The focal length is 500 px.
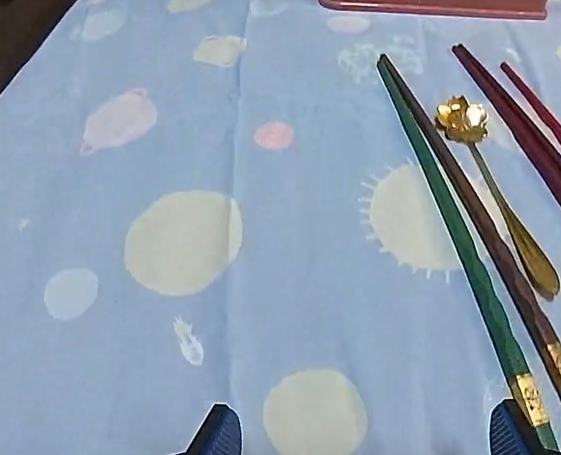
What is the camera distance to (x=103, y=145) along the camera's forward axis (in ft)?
0.815

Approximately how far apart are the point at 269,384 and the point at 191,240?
0.071 m

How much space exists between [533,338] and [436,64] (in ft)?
0.604

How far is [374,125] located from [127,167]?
12.3 centimetres

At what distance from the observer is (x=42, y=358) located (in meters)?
0.173

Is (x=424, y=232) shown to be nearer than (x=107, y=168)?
Yes

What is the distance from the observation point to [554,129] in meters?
0.241

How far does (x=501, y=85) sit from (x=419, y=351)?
18.5cm

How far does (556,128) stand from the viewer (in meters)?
0.240

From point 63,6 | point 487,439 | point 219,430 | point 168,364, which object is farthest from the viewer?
point 63,6

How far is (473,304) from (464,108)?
0.111m

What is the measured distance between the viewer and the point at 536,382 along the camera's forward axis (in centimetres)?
15.3

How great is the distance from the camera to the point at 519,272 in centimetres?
18.1

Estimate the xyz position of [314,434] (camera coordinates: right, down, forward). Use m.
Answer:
(0.010, 0.065, 0.150)

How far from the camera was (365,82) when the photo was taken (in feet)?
0.887

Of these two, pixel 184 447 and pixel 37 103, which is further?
pixel 37 103

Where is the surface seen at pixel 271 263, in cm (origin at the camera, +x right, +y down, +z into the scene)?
(-0.4, 1.4, 19.5)

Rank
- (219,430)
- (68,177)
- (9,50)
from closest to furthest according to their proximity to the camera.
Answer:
(219,430)
(68,177)
(9,50)

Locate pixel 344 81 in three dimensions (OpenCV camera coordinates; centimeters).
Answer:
(3.4, -8.2, 27.2)

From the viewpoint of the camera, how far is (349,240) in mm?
200

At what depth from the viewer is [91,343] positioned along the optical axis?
176 mm

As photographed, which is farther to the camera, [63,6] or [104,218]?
[63,6]

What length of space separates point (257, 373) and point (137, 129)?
15.1 centimetres
